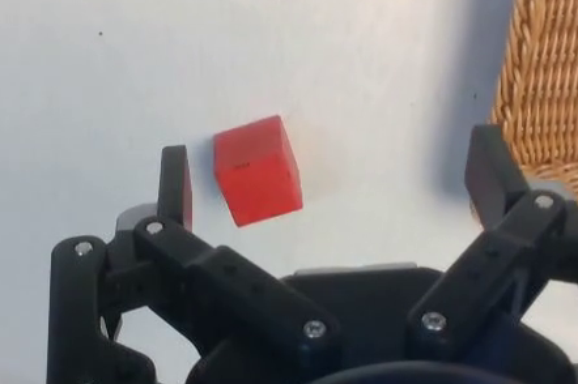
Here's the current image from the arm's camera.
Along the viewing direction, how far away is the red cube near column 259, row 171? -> The depth is 52.1 cm.
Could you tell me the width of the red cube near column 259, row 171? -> 5.5 cm or so.
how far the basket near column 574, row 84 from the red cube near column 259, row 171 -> It comes to 21.2 cm.
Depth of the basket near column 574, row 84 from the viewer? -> Roughly 52.0 cm from the viewpoint.
